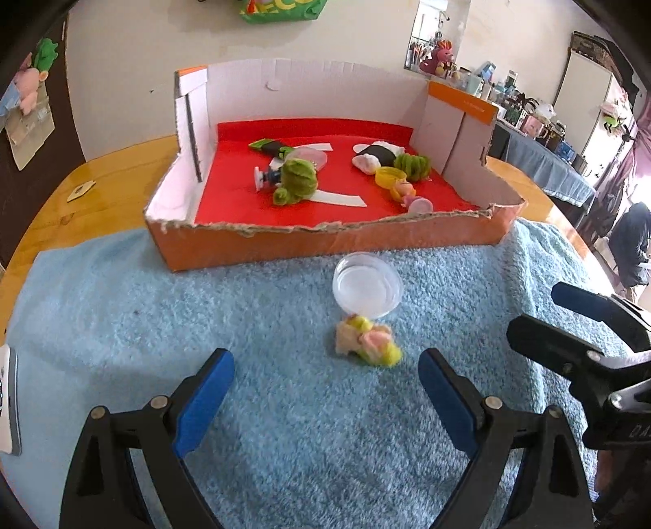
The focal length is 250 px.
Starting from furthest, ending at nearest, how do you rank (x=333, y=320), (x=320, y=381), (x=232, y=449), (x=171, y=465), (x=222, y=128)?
(x=222, y=128)
(x=333, y=320)
(x=320, y=381)
(x=232, y=449)
(x=171, y=465)

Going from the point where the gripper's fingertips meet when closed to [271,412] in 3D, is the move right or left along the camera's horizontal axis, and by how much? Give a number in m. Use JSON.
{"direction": "left", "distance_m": 0.025}

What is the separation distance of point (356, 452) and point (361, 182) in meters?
0.215

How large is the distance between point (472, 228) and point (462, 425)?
147mm

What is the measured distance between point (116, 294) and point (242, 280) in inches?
3.69

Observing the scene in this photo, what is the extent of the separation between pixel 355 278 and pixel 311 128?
223mm

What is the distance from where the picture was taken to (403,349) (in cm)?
12.9

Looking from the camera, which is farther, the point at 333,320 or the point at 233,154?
the point at 233,154

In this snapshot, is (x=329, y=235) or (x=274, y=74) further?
(x=274, y=74)

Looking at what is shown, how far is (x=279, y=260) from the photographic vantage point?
15.3 centimetres

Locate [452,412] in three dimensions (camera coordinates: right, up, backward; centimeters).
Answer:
(4.6, -4.7, -7.4)

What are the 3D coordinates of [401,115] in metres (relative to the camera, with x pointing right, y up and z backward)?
(0.100, 0.221, -0.267)

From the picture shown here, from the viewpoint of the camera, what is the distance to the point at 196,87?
150mm

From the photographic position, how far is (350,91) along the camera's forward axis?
0.776ft

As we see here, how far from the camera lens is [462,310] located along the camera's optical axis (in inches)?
5.85

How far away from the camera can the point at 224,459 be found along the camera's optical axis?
8.5cm

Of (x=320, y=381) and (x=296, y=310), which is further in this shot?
(x=296, y=310)

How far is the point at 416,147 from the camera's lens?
0.957ft

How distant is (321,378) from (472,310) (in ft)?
0.362

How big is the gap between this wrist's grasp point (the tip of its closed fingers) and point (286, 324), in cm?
2.5

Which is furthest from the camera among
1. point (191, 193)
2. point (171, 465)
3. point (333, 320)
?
point (191, 193)

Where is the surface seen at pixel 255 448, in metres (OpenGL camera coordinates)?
(-0.032, -0.074, -0.091)

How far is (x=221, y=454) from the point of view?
8.6 cm

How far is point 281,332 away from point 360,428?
2.49 inches

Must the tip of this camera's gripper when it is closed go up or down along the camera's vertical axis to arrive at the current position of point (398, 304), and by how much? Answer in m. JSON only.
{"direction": "up", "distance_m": 0.021}

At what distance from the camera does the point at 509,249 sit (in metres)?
0.189

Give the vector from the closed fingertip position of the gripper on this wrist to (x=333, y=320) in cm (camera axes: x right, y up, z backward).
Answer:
(0.4, 1.4, -0.5)
